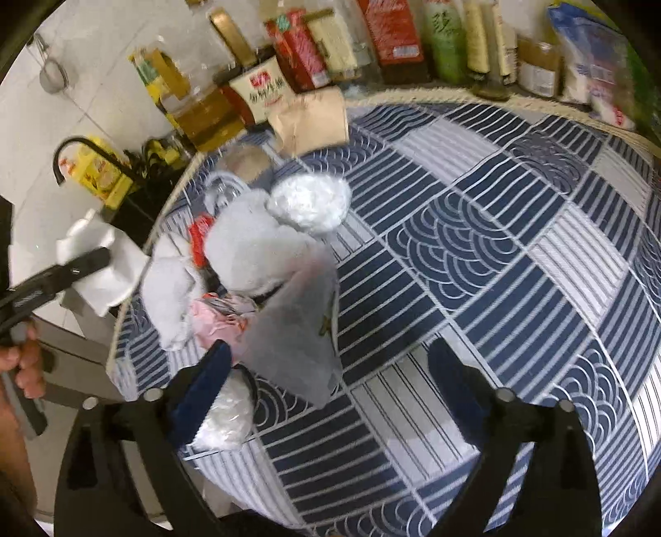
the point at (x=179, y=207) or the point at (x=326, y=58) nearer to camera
The point at (x=326, y=58)
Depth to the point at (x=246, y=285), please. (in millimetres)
157 mm
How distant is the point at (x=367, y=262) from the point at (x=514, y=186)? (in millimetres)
135 mm
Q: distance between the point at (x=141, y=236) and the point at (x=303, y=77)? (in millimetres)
667 mm
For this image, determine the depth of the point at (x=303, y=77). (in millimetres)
272 mm
